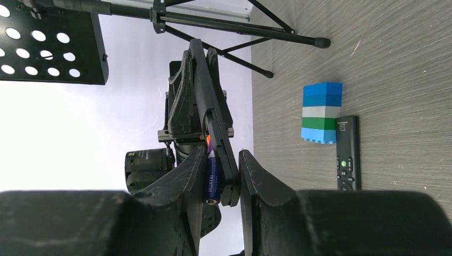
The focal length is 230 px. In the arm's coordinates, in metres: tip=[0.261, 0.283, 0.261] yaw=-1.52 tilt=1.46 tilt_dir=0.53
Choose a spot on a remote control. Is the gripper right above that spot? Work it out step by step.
Remote control: at (347, 156)
Going straight down, the gripper lands: right of the image
Gap right in the image ≈ -0.147 m
Gap up in the image ≈ 0.016 m
Image right, in the arm's axes = (cos(yaw), sin(yaw)) = (cos(-1.52), sin(-1.52)) = (0.051, -0.999)
Image up, in the arm's axes = (-sin(yaw), cos(yaw)) = (0.999, 0.051)
Move = gap right × image right + gap up × image up = -0.147 × (0.051, -0.999) + 0.016 × (0.999, 0.051) = (0.008, 0.148) m
New position = tip + move = (0.261, 0.283) + (0.008, 0.148) = (0.269, 0.431) m
Distance to move = √(0.008² + 0.148²) = 0.148 m
Lined up (within 0.02 m)? 0.148 ≥ 0.02, so no
